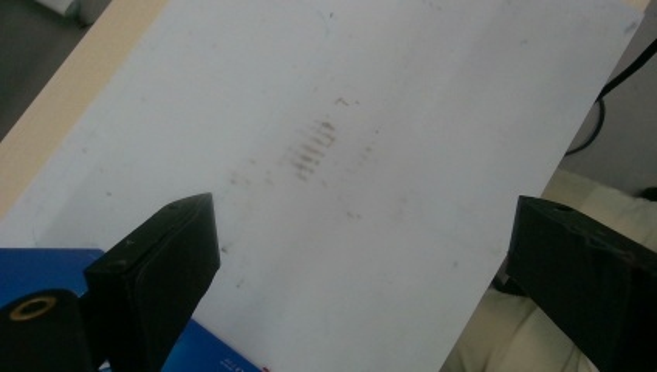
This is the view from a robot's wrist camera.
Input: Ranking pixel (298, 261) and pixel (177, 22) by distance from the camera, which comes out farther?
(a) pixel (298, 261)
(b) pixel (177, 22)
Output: (b)
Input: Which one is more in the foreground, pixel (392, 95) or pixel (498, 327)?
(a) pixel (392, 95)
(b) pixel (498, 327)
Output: (a)
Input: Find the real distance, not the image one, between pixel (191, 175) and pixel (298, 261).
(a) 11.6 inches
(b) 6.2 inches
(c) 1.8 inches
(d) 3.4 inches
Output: (b)
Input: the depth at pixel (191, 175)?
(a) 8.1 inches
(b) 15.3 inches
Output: (b)
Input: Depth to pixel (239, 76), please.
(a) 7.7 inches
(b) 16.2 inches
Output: (b)
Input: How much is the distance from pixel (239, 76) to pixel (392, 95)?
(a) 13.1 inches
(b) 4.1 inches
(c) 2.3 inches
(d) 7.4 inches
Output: (d)
